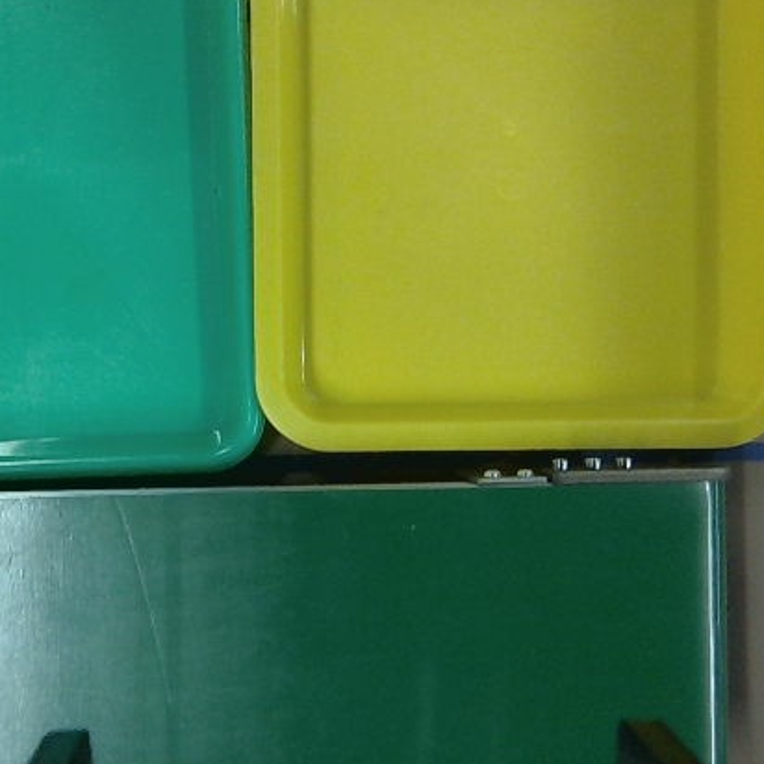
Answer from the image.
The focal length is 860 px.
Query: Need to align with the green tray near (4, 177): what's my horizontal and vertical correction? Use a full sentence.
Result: The lateral and vertical move bringing the gripper in line with the green tray near (4, 177) is 162mm left and 161mm up.
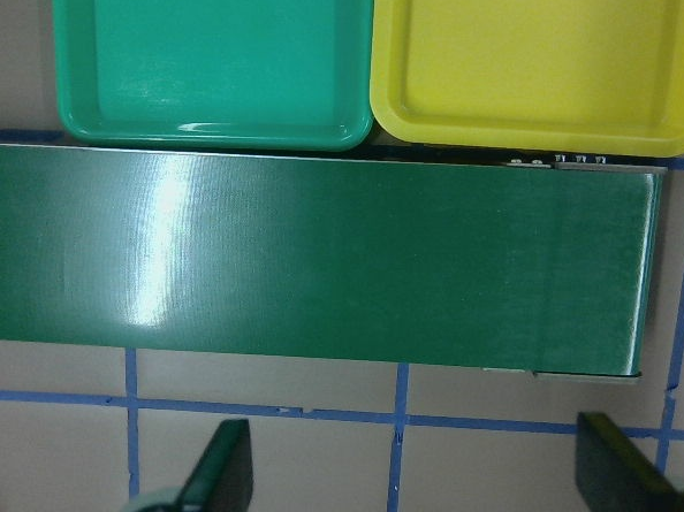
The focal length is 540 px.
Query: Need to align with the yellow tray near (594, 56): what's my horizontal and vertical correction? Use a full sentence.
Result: The lateral and vertical move bringing the gripper in line with the yellow tray is 166mm right and 170mm up.
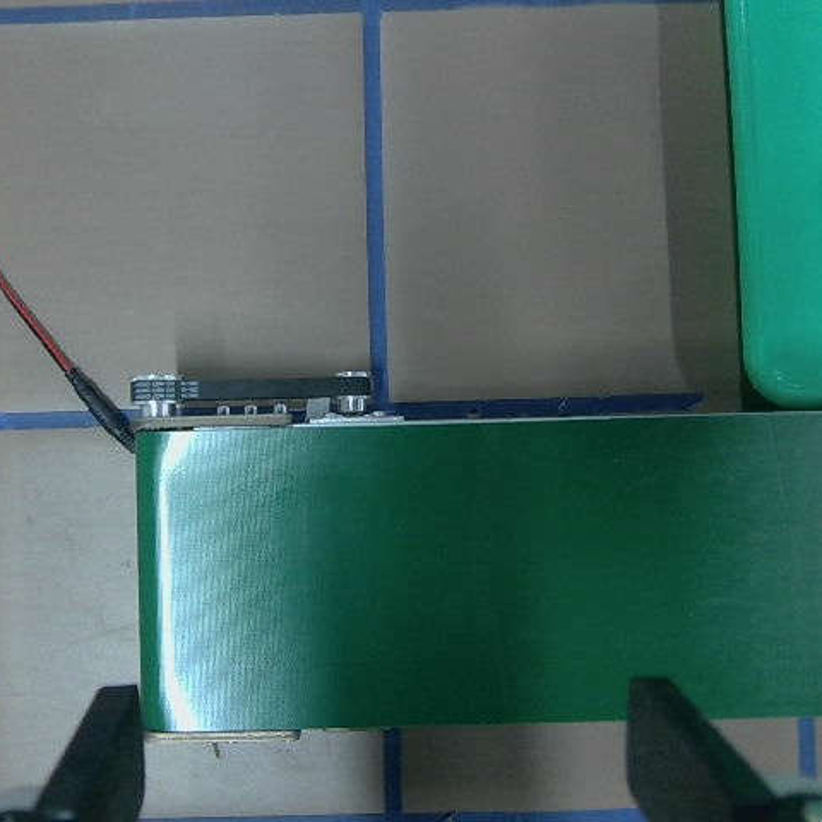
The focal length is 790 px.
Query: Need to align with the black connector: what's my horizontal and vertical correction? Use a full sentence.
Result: The lateral and vertical move bringing the gripper in line with the black connector is 140mm left and 28mm up.
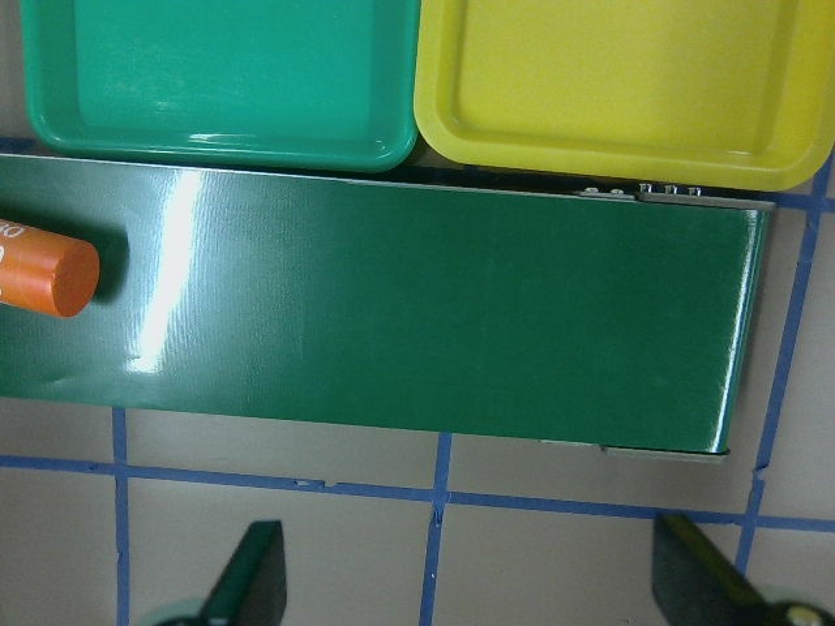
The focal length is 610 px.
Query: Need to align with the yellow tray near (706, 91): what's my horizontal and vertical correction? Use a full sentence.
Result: The lateral and vertical move bringing the gripper in line with the yellow tray near (706, 91) is 176mm right and 176mm up.
